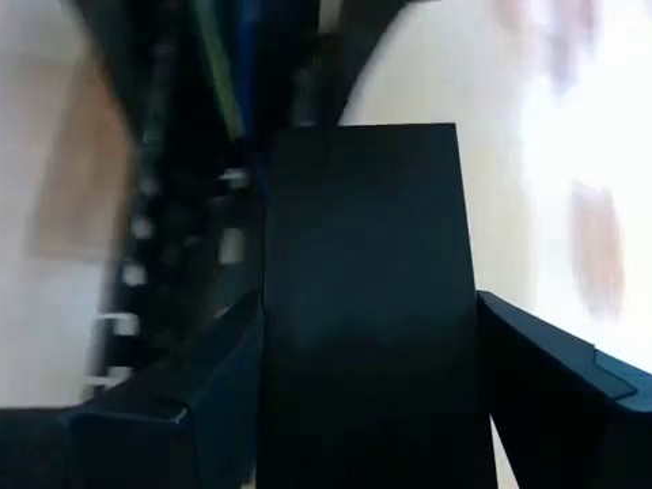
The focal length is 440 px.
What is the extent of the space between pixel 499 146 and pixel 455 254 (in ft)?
0.386

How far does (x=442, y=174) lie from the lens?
110 mm

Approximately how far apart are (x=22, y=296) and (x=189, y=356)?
103 mm

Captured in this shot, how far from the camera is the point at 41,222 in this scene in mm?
151

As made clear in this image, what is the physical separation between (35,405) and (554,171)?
22.1 cm

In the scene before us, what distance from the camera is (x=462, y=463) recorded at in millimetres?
85

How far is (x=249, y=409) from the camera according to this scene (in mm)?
84

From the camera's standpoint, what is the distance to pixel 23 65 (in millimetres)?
163

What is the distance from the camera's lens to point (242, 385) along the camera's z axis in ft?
0.259

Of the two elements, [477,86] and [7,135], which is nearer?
[7,135]

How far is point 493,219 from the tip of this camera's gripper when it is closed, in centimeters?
10.1

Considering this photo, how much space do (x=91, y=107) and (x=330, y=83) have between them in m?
0.090

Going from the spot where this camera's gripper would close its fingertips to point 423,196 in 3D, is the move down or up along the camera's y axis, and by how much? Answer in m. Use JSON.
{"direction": "up", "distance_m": 0.030}

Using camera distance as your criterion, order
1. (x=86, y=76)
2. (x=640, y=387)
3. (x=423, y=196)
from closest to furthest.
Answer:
(x=640, y=387), (x=423, y=196), (x=86, y=76)

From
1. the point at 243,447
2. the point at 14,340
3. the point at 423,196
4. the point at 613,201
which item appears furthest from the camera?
the point at 613,201

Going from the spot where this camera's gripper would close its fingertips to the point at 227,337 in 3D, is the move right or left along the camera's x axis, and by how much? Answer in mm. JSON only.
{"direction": "left", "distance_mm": 32}

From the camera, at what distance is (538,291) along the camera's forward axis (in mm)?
183

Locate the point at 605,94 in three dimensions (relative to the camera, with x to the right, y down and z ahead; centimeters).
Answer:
(14.4, -7.7, 22.0)

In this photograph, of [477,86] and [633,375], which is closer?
[633,375]

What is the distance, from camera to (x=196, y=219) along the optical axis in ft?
0.515

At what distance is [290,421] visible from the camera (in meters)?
0.089

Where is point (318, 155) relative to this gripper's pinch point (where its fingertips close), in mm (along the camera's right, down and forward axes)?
(-17, -41, 4)

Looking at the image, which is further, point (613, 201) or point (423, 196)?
point (613, 201)

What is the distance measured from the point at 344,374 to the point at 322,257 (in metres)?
0.026

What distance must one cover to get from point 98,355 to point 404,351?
102 mm

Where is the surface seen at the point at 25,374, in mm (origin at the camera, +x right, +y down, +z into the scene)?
(-92, 40, 138)

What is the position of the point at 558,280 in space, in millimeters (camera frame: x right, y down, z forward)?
(100, 15, 186)
